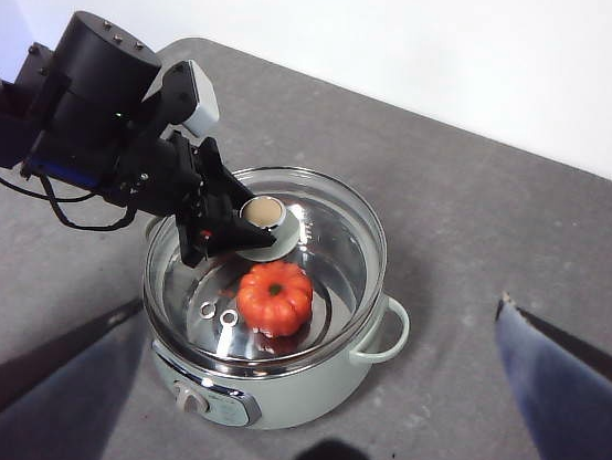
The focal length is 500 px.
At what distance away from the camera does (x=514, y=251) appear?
664mm

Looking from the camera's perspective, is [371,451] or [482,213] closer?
[371,451]

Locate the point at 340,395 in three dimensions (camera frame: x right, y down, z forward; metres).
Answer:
(0.035, 0.164, 0.498)

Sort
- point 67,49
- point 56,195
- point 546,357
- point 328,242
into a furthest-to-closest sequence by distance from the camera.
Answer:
point 56,195 > point 328,242 > point 67,49 > point 546,357

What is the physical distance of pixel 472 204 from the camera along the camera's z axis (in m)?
0.722

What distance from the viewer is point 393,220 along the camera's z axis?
2.324 ft

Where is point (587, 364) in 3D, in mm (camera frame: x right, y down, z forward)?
(53, 26, 94)

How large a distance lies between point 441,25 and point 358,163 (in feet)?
0.780

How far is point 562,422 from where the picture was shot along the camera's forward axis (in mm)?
101

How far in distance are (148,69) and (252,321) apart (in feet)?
0.938

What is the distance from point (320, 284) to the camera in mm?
606

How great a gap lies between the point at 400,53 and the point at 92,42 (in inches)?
23.55

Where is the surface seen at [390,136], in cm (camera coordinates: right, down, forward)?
(14.2, -15.7, 82.7)

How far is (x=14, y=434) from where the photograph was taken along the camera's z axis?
0.269 feet

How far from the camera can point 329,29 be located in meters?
0.851

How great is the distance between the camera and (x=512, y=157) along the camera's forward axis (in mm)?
782

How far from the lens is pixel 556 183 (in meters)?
0.741

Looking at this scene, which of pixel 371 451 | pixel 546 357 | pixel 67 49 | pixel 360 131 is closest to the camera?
pixel 546 357

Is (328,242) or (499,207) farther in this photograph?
(499,207)

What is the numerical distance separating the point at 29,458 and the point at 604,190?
31.96 inches

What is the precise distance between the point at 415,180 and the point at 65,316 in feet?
1.686

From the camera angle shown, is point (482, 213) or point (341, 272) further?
point (482, 213)

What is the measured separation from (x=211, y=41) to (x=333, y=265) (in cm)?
67.5
